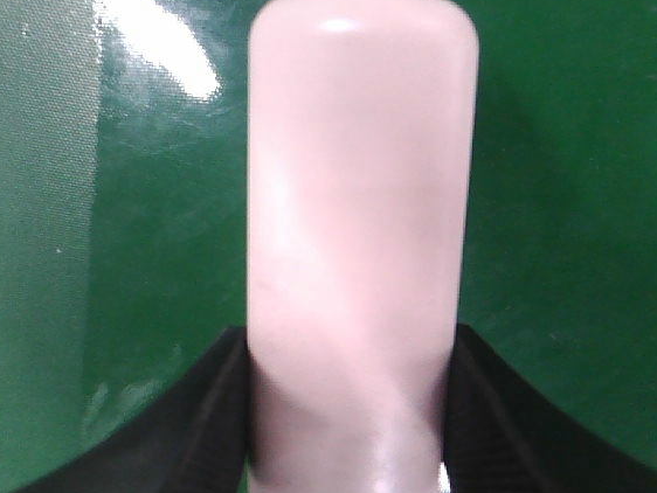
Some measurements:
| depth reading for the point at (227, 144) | 21.2 centimeters. |
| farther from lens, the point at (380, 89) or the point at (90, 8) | The point at (90, 8). |
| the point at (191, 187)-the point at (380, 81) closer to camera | The point at (380, 81). |
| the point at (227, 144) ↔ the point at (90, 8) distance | 6.4 centimeters. |
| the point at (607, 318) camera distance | 22.8 centimeters. |
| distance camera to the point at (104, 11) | 20.0 centimeters. |
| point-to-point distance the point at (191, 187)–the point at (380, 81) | 13.6 centimeters. |
